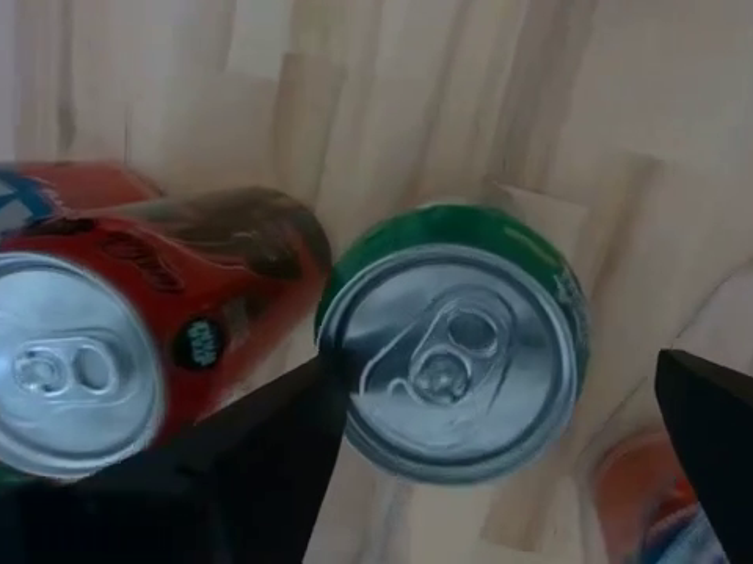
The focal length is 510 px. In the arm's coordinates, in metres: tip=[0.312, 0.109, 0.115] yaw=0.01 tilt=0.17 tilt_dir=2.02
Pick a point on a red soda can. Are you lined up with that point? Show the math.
Red soda can: at (2, 196)
Spot straight below the gripper: (497, 375)
Offset right in the picture ≈ -0.148 m
Offset up in the picture ≈ 0.037 m
Picture right, in the arm's axes = (cos(yaw), sin(yaw)) = (cos(0.01), sin(0.01)) = (1.000, 0.010)
Picture up, in the arm's axes = (-sin(yaw), cos(yaw)) = (-0.010, 1.000)
Move = offset right × picture right + offset up × picture up = -0.148 × (1.000, 0.010) + 0.037 × (-0.010, 1.000) = (-0.148, 0.036) m
Goal = tip + move = (0.312, 0.109) + (-0.148, 0.036) = (0.164, 0.145) m
Distance to move = √((-0.148)² + 0.036²) = 0.152 m
Lined up (within 0.02 m)? 0.152 ≥ 0.02, so no
